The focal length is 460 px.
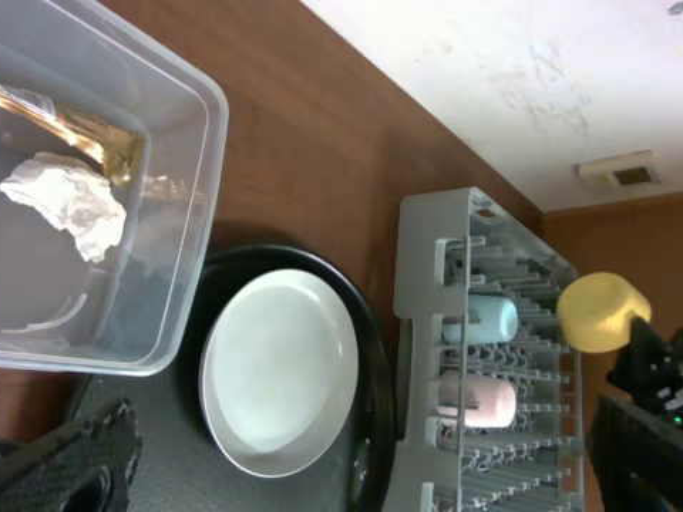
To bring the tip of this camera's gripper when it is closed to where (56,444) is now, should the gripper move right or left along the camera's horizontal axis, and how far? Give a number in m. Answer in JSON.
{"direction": "left", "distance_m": 0.049}

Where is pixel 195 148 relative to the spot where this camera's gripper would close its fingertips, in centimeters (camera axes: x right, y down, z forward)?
(-10.0, -10.4, 21.3)

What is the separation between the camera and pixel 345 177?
0.556 metres

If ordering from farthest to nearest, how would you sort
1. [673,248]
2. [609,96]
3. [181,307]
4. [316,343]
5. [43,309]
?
[673,248], [609,96], [316,343], [43,309], [181,307]

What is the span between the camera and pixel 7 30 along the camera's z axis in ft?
0.883

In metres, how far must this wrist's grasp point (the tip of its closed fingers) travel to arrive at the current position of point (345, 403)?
0.413

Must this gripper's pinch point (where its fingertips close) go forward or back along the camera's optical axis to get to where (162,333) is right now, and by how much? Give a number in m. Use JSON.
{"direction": "forward", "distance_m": 0.171}

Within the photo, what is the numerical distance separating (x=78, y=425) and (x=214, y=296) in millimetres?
330

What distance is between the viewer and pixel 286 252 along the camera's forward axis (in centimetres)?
44.7

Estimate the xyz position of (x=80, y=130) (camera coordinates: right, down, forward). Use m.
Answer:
(-0.166, -0.080, 0.301)

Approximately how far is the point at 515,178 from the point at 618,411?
91.3 cm

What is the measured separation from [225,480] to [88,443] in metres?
0.356

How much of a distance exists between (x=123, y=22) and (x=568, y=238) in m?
1.022

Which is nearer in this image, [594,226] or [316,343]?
[316,343]

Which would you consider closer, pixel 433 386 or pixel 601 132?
pixel 433 386

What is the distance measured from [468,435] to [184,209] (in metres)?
0.469

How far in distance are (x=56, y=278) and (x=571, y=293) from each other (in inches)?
24.25

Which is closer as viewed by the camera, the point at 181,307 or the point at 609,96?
the point at 181,307

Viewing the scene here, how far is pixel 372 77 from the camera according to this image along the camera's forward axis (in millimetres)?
617

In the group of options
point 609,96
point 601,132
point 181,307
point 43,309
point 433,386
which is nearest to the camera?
point 181,307

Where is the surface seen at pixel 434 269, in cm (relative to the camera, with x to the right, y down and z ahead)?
(11.8, 1.7, 57.6)

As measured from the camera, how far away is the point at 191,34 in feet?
1.364

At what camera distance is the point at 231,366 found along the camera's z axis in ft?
1.342

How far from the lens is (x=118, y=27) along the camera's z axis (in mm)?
260

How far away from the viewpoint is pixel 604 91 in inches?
24.70

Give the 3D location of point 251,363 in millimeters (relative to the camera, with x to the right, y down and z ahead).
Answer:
(-81, 98, 424)

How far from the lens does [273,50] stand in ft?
1.603
